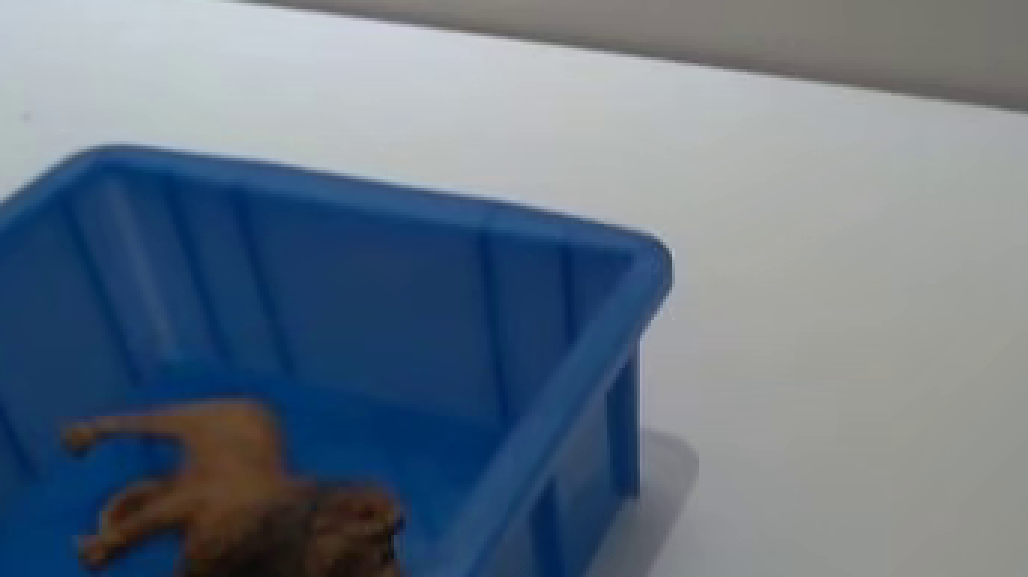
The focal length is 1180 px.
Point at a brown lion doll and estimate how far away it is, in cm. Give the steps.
Pixel: (276, 539)
Endpoints: (77, 550), (385, 487)
Size in the image = √((385 − 77)² + (550 − 487)²) = 314 px
Physical size ≈ 7.4 cm
Depth = focal length × physical size ÷ size in the image = 1180 × 7.4 ÷ 314 = 27.8 cm
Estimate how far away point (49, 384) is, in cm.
32.9
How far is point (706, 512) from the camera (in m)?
0.33
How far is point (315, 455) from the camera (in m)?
0.34
